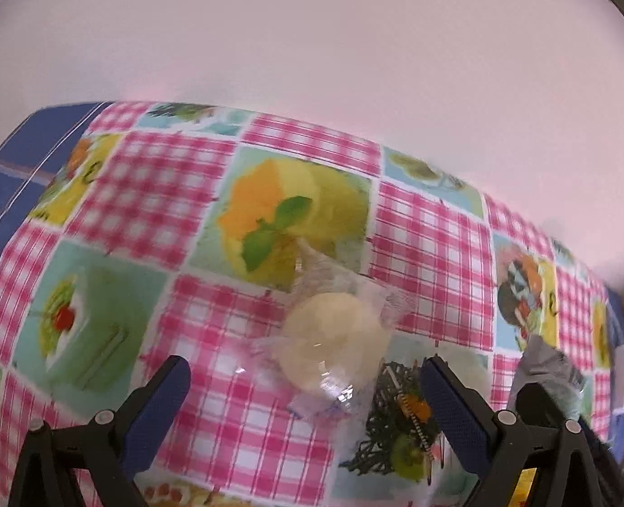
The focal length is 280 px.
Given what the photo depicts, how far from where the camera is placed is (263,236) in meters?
0.191

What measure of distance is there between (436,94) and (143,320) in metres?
0.287

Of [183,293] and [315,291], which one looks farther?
[183,293]

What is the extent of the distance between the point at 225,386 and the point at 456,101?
0.284 m

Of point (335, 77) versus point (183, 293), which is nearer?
point (183, 293)

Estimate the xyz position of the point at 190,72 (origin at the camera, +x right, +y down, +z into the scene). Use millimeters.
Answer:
(-120, -189, 221)

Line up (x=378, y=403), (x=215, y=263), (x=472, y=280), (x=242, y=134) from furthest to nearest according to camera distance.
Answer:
(x=242, y=134) > (x=472, y=280) > (x=215, y=263) > (x=378, y=403)

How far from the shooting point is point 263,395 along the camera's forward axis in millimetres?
142

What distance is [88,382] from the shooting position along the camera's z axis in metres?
0.118

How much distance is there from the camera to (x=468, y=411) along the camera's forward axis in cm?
6.6

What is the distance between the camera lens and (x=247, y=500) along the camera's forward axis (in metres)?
0.107

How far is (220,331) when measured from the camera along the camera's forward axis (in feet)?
0.511

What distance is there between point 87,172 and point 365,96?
10.58 inches

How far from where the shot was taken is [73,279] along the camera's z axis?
0.147 m

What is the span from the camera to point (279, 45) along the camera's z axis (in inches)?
7.60

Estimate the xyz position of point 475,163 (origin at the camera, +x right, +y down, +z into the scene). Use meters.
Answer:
(0.166, -0.096, 0.239)

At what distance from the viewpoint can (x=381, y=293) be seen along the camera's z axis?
0.140 meters

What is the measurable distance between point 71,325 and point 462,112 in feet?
1.163

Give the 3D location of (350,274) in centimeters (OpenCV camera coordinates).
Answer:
(2.0, 1.0, 14.1)

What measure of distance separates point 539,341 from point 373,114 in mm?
223

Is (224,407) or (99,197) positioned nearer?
(224,407)

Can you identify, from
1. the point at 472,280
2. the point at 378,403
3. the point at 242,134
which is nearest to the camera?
the point at 378,403

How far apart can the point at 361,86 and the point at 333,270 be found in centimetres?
17.6
